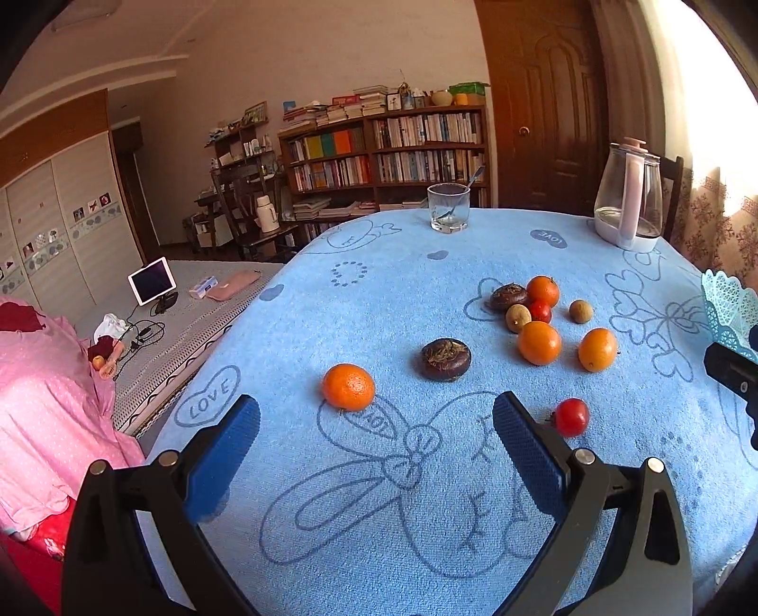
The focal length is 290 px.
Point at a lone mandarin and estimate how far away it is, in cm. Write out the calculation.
Pixel: (348, 386)
Endpoints: (320, 387), (375, 387)
Size in pixels = 375 − 320 = 55 px
Physical size ≈ 4.1 cm
Depth = focal length × physical size ÷ size in pixels = 290 × 4.1 ÷ 55 = 21.6 cm
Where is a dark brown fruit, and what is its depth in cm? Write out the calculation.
Pixel: (446, 359)
Endpoints: (419, 359), (471, 359)
Size in pixels = 471 − 419 = 52 px
Physical size ≈ 4.3 cm
Depth = focal length × physical size ÷ size in pixels = 290 × 4.3 ÷ 52 = 24.0 cm
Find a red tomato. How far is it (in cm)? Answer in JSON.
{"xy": [572, 416], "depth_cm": 15.9}
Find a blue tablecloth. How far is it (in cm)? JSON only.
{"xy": [379, 512], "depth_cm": 14.7}
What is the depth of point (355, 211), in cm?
219.2
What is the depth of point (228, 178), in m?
1.785
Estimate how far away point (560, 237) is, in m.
0.428
